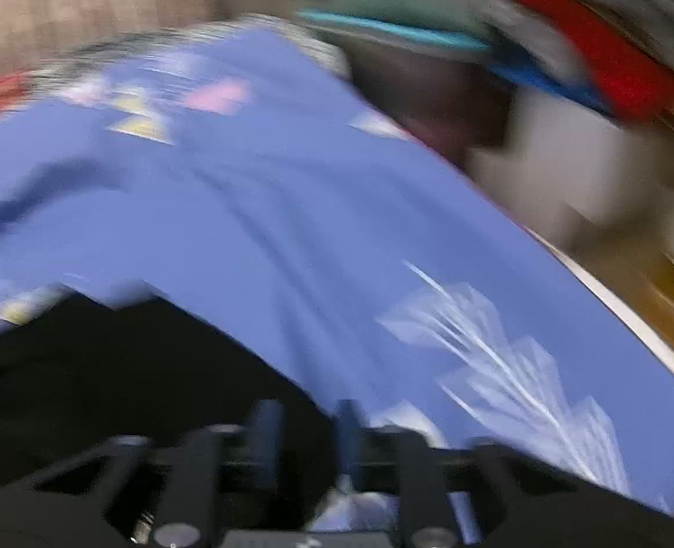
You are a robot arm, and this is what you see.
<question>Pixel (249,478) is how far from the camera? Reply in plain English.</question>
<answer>I'd estimate 8.1 cm.</answer>
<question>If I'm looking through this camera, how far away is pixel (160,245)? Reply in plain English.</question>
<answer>Approximately 30.7 cm.</answer>
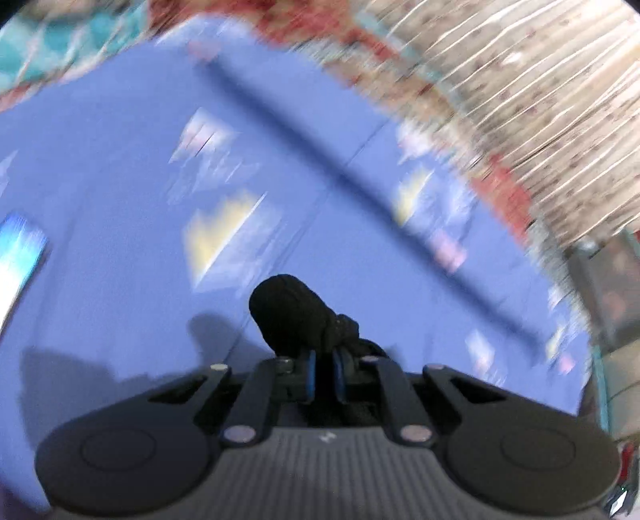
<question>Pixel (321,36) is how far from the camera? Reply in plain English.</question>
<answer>I'd estimate 52.5 cm.</answer>
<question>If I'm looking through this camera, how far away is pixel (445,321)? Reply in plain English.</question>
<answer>Approximately 47.5 cm.</answer>
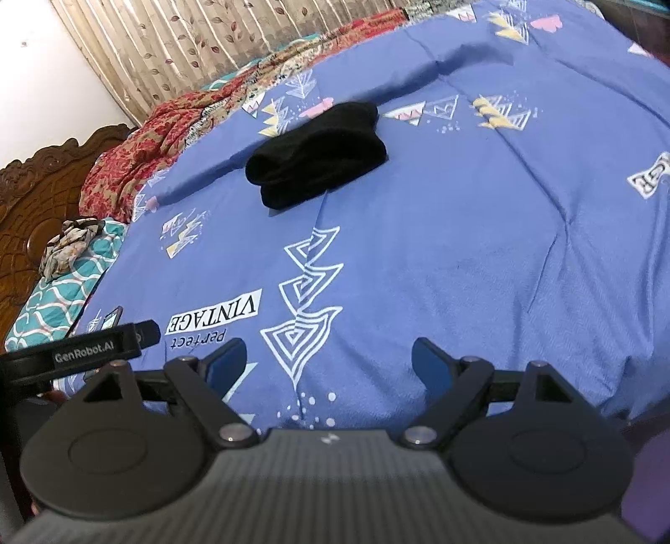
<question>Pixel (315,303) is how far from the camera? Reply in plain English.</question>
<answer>I'd estimate 24.4 cm.</answer>
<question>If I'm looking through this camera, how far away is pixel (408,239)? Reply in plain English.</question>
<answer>Approximately 24.3 cm.</answer>
